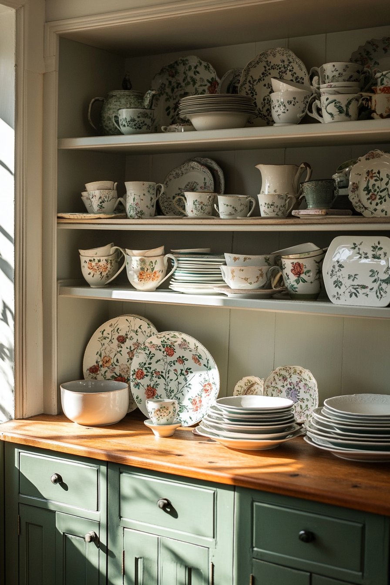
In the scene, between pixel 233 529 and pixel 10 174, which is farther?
pixel 10 174

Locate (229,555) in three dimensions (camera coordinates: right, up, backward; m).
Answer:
(0.10, -0.79, -1.84)

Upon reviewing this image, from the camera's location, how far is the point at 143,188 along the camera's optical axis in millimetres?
2318

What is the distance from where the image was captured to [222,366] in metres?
2.48

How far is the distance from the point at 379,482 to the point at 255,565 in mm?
442

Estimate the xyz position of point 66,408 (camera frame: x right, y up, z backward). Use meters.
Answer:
(-0.49, -0.44, -2.30)

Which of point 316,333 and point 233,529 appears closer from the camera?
point 233,529

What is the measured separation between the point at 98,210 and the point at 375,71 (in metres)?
1.12

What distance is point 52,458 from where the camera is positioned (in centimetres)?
215

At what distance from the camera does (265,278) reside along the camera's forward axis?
2.09 metres

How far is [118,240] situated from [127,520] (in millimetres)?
1209

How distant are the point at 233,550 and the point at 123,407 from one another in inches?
28.3

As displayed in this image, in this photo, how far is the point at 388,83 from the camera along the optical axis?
187 centimetres

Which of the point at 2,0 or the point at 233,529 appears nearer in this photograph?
the point at 233,529

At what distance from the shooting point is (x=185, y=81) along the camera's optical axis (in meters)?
2.45

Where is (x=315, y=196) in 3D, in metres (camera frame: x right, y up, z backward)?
(0.39, 0.31, -1.99)

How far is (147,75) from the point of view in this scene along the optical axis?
2.59m

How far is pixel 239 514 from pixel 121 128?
57.1 inches

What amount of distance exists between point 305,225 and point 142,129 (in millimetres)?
769

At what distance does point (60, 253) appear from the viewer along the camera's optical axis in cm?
242

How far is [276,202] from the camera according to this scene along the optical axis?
206 cm
